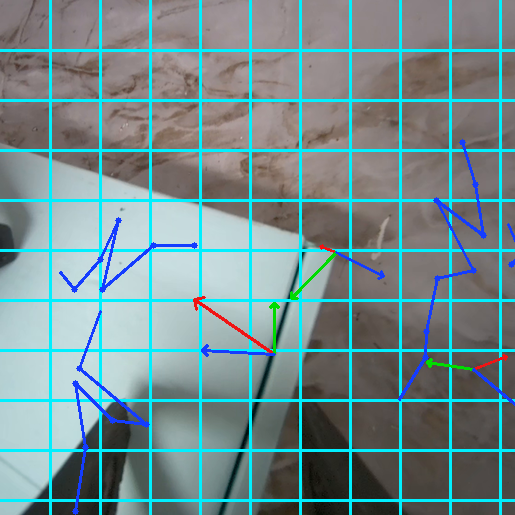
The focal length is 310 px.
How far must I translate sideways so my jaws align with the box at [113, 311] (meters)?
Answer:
The left-right offset of the box at [113, 311] with respect to the end effector is 0.033 metres to the left.
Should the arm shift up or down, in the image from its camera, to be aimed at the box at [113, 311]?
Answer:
In the camera picture, the vertical way to aim at the box at [113, 311] is up.
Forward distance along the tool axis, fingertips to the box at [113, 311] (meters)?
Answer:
For the fingertips to be even with the box at [113, 311], the arm must advance 0.023 metres.
